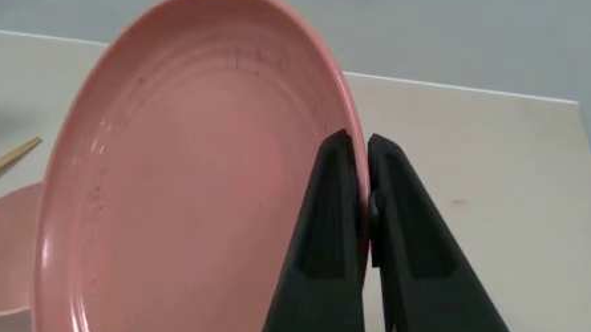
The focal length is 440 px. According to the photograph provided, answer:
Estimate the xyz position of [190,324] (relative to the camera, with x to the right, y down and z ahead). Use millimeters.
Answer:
(-37, 56, 159)

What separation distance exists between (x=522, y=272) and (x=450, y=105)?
296mm

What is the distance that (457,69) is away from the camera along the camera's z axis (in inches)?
24.55

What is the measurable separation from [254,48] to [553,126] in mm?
521

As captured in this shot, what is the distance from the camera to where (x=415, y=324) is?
0.223 ft

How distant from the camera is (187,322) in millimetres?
160

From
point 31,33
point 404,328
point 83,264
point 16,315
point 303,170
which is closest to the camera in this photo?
point 404,328

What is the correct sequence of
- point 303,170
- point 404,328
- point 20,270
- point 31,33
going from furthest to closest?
1. point 31,33
2. point 20,270
3. point 303,170
4. point 404,328

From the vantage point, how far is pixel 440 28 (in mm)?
597

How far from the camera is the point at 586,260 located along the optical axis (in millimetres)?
367

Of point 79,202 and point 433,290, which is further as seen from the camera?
point 79,202

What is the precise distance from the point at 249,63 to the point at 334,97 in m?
0.044

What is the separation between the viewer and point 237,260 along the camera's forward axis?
15.2 centimetres

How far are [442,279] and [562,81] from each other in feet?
2.045

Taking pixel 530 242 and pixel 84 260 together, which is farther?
pixel 530 242

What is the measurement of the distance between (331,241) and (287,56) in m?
0.077

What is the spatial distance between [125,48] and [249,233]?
86mm

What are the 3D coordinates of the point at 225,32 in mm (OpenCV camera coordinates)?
(-25, -47, 156)

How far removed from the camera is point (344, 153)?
106 millimetres

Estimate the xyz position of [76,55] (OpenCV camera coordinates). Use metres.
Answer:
(-0.398, -0.203, 0.821)

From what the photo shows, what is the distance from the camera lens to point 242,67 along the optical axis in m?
0.155

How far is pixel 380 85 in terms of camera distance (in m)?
0.658

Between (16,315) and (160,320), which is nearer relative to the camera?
(160,320)
